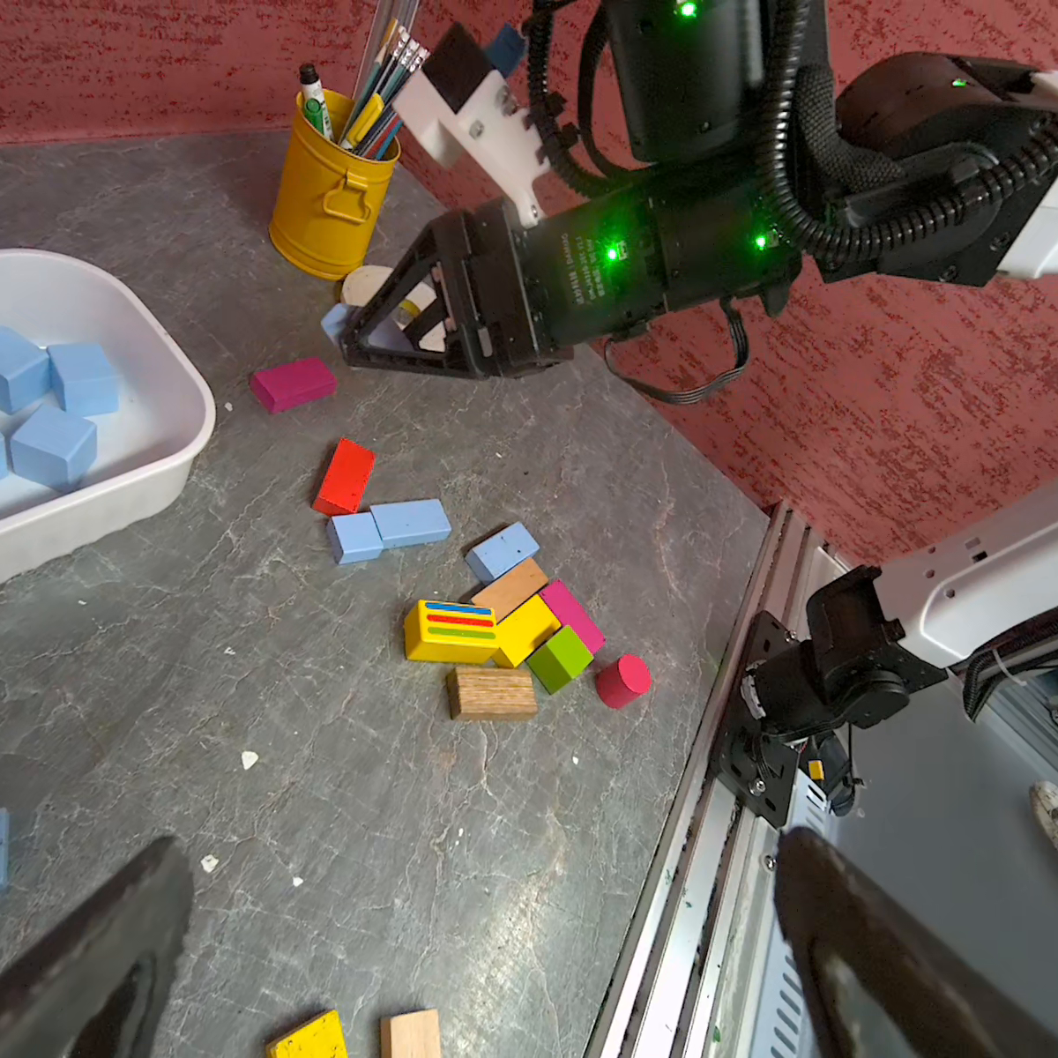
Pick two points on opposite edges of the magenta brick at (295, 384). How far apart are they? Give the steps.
Actual size ≈ 6.3 cm
Edges: (256, 395), (332, 374)
Apparent size = sqrt((332 - 256)^2 + (395 - 374)^2) = 79 px
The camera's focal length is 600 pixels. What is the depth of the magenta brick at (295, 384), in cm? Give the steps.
Depth = focal length * actual size / apparent size = 600 * 6.3 / 79 = 47.8 cm
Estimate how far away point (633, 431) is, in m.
0.689
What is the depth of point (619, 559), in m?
0.555
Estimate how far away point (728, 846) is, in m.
0.444
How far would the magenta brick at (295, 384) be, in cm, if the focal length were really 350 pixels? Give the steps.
Depth = focal length * actual size / apparent size = 350 * 6.3 / 79 = 27.9 cm
